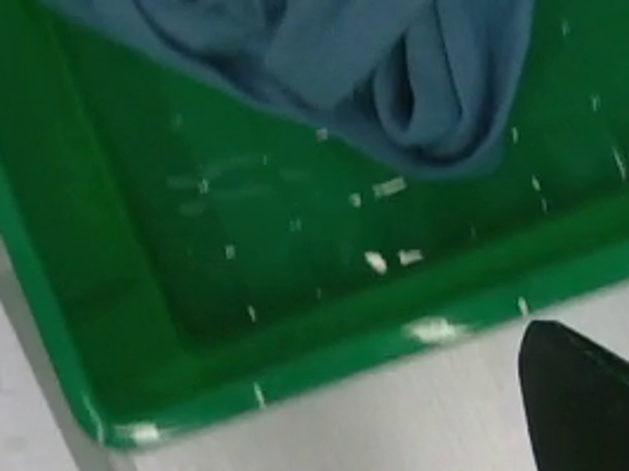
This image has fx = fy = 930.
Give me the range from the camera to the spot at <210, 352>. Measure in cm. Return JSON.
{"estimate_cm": 33.8}

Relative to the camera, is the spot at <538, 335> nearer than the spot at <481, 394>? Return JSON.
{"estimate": true}

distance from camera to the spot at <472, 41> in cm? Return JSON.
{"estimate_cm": 28.0}

